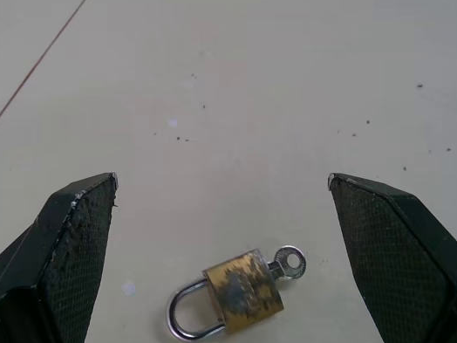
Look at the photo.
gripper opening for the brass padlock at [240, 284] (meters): 0.022
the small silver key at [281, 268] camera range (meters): 0.129
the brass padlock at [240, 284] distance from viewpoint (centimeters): 12.4
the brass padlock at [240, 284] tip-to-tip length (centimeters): 5.4
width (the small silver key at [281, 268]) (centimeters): 1.3
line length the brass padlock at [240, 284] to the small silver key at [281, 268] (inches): 0.7
